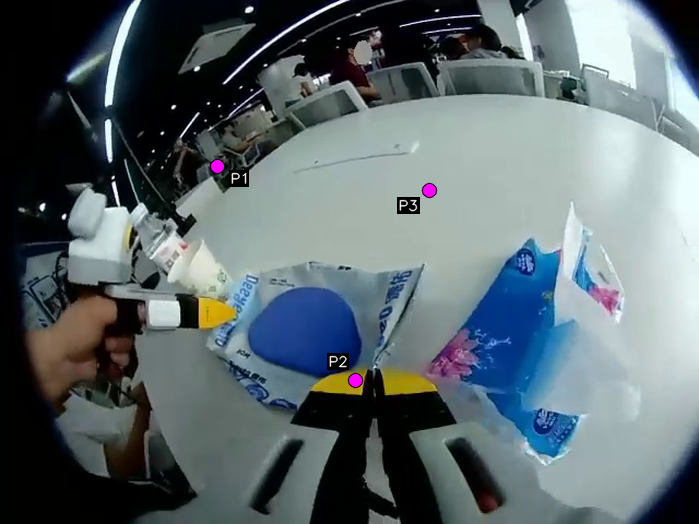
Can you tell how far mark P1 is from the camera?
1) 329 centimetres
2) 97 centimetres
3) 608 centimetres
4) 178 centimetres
1)
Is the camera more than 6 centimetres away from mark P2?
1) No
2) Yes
2)
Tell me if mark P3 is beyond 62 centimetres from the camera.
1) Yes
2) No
2)
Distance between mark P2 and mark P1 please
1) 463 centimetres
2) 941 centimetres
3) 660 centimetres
1)
